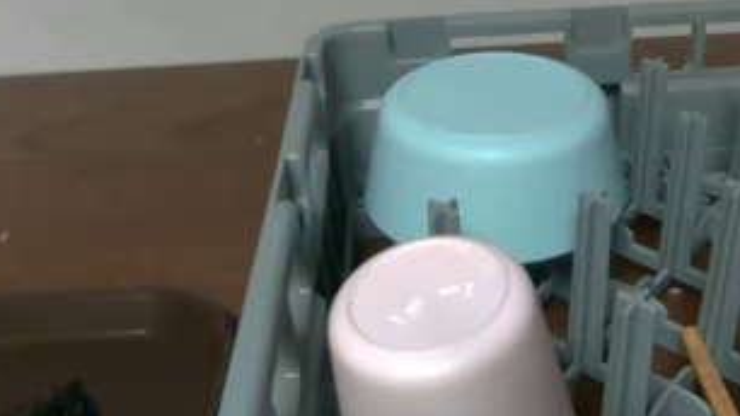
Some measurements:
camera-to-surface at [119, 395] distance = 341 mm
dist the surface at [305, 364] to the surface at [528, 131] = 122 mm
distance camera to the surface at [714, 359] = 299 mm
